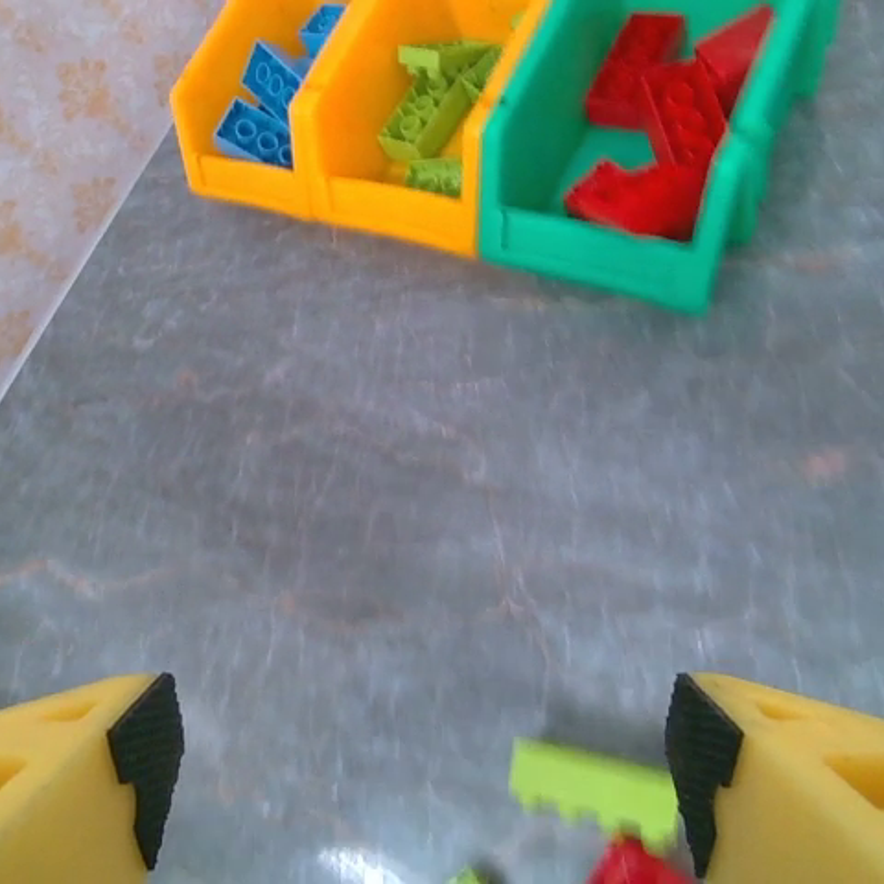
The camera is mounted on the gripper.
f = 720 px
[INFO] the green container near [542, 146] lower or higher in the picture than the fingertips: Higher.
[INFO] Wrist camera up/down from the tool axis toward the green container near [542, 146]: Up.
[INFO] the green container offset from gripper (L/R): Right 2.5 inches.
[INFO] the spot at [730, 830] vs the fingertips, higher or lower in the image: Lower.
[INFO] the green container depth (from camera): 14.9 inches.
